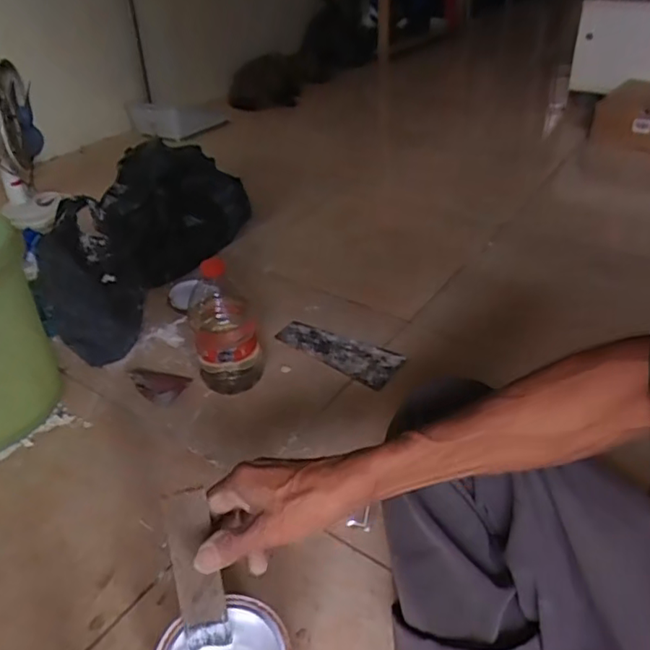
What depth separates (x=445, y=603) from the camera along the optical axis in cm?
45.2

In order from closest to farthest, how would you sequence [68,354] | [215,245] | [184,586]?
1. [184,586]
2. [68,354]
3. [215,245]

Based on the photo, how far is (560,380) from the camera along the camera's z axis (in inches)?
15.64

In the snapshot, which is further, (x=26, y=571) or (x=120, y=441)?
(x=120, y=441)

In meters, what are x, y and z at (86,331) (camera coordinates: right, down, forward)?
(-0.376, 0.011, 0.908)

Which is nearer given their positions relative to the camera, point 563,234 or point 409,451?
point 409,451

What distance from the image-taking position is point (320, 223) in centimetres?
125.1

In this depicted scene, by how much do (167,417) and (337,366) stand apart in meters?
0.261

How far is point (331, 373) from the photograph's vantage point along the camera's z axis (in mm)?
871

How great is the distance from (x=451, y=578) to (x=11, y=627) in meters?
0.443

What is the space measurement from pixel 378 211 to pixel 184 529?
907 millimetres

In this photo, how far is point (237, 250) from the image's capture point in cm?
119.0

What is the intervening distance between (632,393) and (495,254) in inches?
32.69

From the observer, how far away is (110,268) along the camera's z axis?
3.360 ft

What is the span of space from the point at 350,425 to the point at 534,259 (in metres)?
0.717

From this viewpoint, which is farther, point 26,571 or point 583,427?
point 26,571

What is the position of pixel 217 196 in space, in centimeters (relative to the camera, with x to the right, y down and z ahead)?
(-23.7, -28.1, 126.4)

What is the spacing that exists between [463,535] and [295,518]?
0.156m

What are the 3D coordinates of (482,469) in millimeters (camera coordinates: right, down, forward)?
(115, 105, 419)

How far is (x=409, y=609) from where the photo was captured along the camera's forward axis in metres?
0.475

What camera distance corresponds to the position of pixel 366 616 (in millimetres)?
580

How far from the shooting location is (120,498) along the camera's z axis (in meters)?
0.713

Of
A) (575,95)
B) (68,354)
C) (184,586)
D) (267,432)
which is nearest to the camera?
(184,586)
